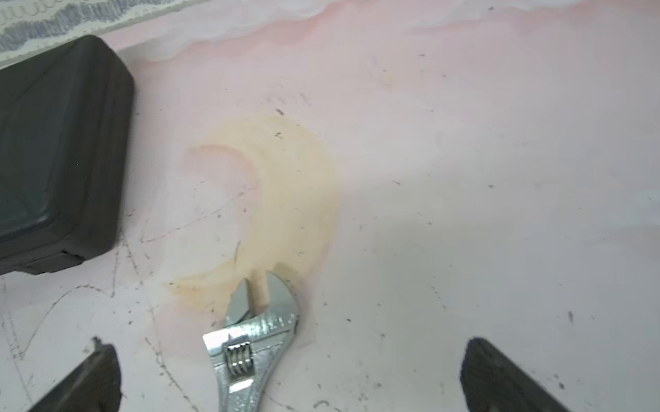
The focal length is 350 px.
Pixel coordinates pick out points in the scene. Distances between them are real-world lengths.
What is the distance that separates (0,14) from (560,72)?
60.8 cm

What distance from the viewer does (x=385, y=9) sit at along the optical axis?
12.43 inches

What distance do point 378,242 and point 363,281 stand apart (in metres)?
0.02

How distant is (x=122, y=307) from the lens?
23.5 cm

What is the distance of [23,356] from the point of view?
0.758 ft

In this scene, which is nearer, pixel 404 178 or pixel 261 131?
pixel 404 178

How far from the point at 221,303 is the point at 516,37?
0.28m

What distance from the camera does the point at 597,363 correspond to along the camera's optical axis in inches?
7.41

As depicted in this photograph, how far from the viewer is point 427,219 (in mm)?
228

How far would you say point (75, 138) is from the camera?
0.748 ft

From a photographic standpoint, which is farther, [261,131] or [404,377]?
[261,131]

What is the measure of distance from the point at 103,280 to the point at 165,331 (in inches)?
2.66

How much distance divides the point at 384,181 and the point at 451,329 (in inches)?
3.57

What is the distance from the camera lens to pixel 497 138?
243 millimetres

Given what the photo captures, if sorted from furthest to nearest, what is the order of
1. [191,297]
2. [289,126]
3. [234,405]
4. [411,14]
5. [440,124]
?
[411,14] > [289,126] > [440,124] > [191,297] > [234,405]

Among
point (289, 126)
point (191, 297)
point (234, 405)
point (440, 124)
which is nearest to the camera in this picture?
point (234, 405)

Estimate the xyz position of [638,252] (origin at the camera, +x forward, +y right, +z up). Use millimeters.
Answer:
(205, 156, -20)

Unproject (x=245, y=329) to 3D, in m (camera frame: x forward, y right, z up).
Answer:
(0.204, -0.050, -0.064)

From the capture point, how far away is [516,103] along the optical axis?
252mm

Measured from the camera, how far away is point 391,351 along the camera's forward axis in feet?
0.66

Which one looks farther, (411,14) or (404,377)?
(411,14)

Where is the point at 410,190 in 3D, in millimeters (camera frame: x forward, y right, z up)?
(238, 51, 11)

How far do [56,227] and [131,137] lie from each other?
4.74 inches
